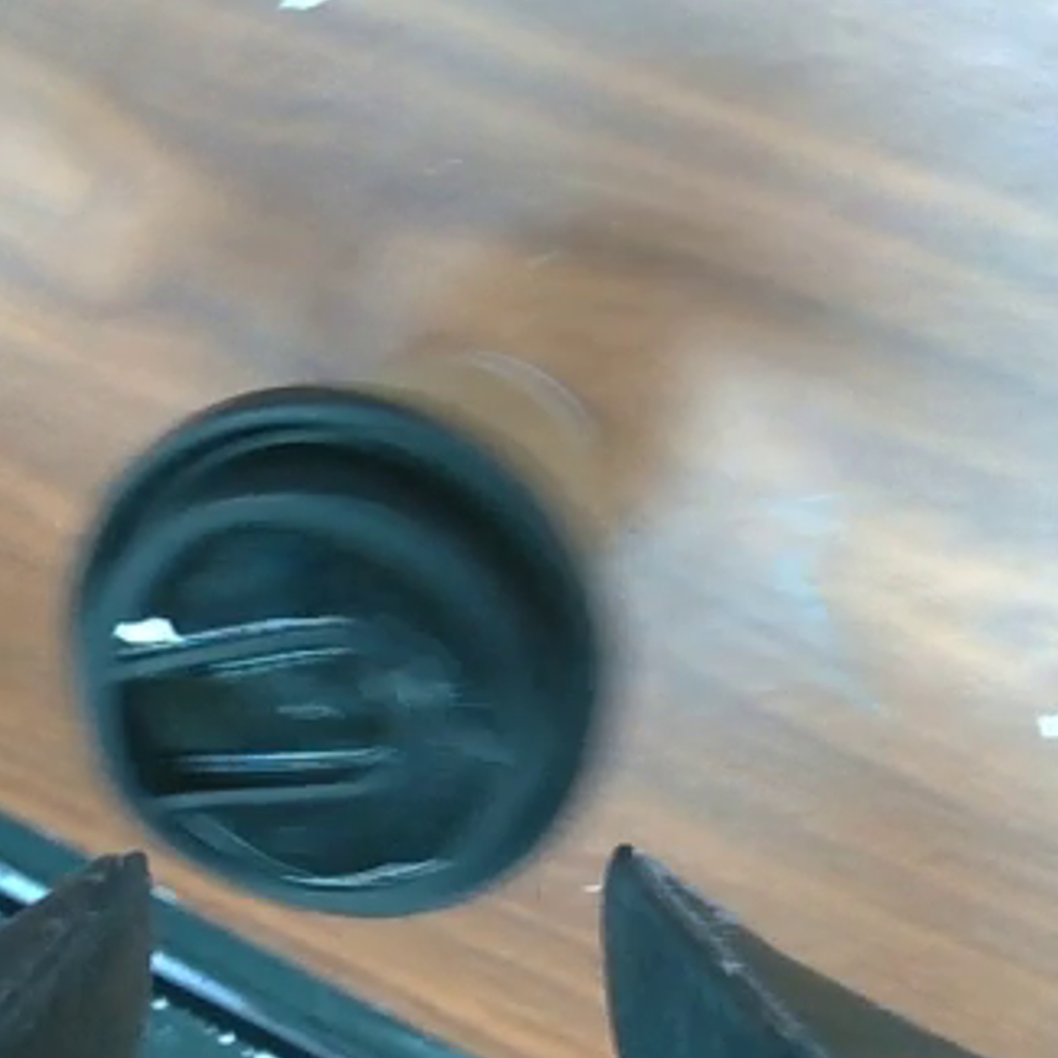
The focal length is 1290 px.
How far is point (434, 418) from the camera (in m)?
0.182
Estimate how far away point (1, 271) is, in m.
0.291
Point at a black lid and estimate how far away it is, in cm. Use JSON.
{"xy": [340, 659], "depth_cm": 18.4}
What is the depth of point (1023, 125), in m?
0.223
